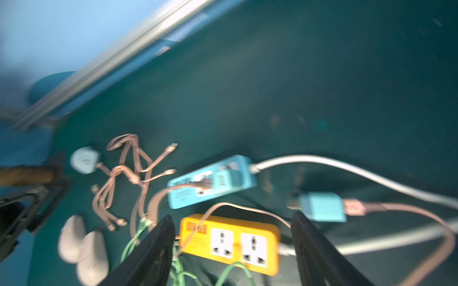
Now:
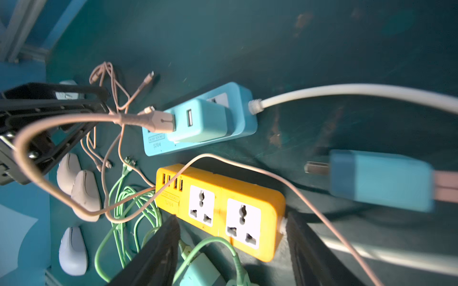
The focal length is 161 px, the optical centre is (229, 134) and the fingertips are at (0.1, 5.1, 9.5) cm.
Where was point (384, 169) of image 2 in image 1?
[324, 201]
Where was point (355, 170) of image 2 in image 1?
[312, 203]
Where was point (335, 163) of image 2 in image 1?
[302, 200]
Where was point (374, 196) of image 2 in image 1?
[322, 216]
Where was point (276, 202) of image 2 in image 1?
[274, 231]
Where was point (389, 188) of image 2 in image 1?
[328, 211]
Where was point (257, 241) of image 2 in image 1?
[266, 261]
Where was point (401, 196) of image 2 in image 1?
[333, 215]
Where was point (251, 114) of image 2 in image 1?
[253, 174]
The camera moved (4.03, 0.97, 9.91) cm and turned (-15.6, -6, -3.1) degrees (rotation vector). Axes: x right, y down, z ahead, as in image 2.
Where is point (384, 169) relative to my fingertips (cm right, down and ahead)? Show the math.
Match in image 1: (324, 201)
Lens distortion: small
With the camera's turn undone = (324, 201) rotated by (15.6, 6, 3.1) degrees = (337, 162)
Disparity in x = 337 − 384 = -47 px
Pixels from centre = 337 − 229 = 108 px
Depth = (focal length × move right − pixels from centre × move ahead) / disparity = (161 × 4.03 − 108 × 9.91) / (-47) = (648.83 − 1070.28) / (-47) = -421.45 / (-47) = 9.0 cm
Right of the camera = (x − centre x) × depth / focal length = (384 − 229) × 9.0 / 161 = 8.7 cm
Down from the camera = (y − centre y) × depth / focal length = (169 − 134) × 9.0 / 161 = 2.0 cm
Offset = (right, down, depth) − fingertips = (8.7, 2.0, 9.0) − (0.1, 5.1, 9.5) = (8.6, -3.1, -0.5) cm
Between the fingers? no
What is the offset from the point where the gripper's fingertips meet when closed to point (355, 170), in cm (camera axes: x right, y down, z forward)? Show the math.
Match in image 1: (312, 203)
Lens distortion: small
With the camera's turn undone = (312, 203) rotated by (15.6, 6, 3.1) degrees = (324, 163)
Disparity in x = 324 − 355 = -31 px
Pixels from centre = 324 − 229 = 95 px
Depth = (focal length × move right − pixels from centre × move ahead) / disparity = (161 × 4.03 − 95 × 9.91) / (-31) = (648.83 − 941.45) / (-31) = -292.62 / (-31) = 9.4 cm
Right of the camera = (x − centre x) × depth / focal length = (355 − 229) × 9.4 / 161 = 7.4 cm
Down from the camera = (y − centre y) × depth / focal length = (170 − 134) × 9.4 / 161 = 2.1 cm
Offset = (right, down, depth) − fingertips = (7.4, 2.1, 9.4) − (0.1, 5.1, 9.5) = (7.3, -3.0, -0.1) cm
Between the fingers? no
